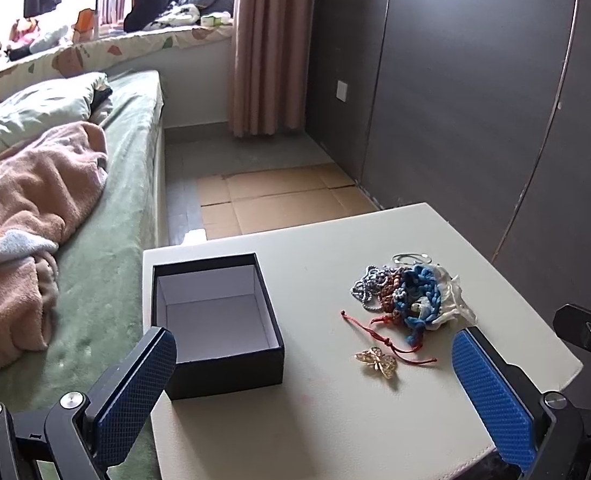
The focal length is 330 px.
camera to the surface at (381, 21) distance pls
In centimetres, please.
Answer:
100.4 centimetres.
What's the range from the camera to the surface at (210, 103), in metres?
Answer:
Its depth is about 1.670 metres.
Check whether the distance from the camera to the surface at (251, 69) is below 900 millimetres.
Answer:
no
